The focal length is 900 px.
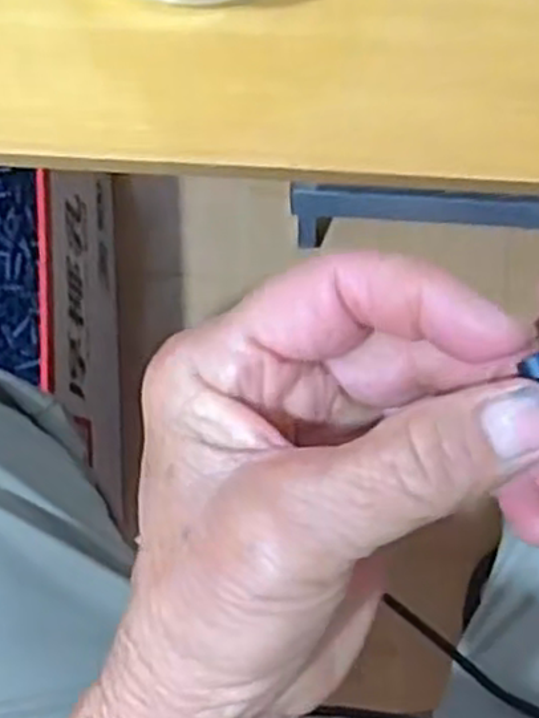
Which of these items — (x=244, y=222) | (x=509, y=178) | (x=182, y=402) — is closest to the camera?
(x=182, y=402)

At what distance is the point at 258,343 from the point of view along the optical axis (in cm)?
19.3

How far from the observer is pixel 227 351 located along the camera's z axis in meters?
0.193

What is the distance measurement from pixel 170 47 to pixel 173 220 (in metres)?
0.527

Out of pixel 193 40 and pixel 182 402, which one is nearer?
pixel 182 402

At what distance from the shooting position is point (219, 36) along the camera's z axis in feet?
1.191

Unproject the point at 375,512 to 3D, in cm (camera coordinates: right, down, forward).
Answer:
(2.0, 2.9, 16.7)

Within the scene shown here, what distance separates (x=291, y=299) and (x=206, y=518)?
4.9 centimetres

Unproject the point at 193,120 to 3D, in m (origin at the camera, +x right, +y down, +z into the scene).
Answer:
(-0.029, -0.093, 0.360)

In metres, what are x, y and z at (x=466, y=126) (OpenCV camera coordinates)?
(0.077, -0.091, 0.350)

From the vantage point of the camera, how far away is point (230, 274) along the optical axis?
88.0 centimetres

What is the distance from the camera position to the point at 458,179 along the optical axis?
0.350 meters

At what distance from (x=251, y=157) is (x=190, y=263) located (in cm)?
53.1

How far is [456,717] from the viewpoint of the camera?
0.466m

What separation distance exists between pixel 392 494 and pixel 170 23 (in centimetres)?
26.0

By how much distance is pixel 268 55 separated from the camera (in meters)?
0.360

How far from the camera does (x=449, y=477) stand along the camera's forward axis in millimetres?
168

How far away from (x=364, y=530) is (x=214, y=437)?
1.58 inches

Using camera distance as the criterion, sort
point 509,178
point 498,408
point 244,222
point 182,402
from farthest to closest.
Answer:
point 244,222
point 509,178
point 182,402
point 498,408

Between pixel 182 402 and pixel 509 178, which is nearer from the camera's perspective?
pixel 182 402

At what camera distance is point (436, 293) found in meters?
0.179

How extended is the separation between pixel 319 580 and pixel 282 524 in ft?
0.043
